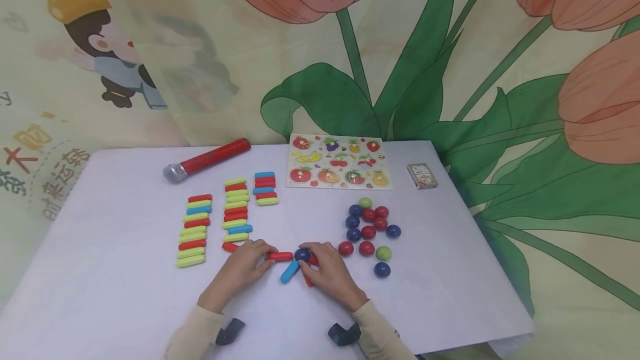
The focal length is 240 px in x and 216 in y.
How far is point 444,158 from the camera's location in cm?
77.8

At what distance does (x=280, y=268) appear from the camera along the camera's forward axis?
0.51m

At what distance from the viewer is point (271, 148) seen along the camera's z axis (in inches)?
27.33

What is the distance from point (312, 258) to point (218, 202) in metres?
0.27

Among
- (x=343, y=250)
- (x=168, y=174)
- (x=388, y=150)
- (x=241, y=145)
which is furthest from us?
(x=388, y=150)

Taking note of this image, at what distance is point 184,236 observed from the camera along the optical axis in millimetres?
512

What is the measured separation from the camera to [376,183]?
662 millimetres

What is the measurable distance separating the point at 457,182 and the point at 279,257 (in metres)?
0.58

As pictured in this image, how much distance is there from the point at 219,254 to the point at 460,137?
73.8 cm

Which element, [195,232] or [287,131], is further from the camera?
[287,131]

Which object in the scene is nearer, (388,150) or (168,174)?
(168,174)

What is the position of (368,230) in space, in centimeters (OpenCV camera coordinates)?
(11.2, 13.2, 55.5)

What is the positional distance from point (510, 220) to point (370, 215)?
33.3cm

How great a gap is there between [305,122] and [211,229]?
437 millimetres

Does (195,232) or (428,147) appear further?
(428,147)

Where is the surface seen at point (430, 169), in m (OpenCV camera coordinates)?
(0.326, -0.036, 0.701)

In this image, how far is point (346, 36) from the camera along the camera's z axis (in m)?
0.49

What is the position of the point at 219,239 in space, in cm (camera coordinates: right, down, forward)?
(-22.5, 14.5, 52.1)

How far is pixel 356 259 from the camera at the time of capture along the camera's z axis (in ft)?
1.76

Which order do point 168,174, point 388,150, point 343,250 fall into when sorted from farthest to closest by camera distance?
point 388,150, point 168,174, point 343,250

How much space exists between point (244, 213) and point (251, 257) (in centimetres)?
16.6

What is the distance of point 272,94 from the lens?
590mm

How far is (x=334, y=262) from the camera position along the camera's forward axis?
0.45 m
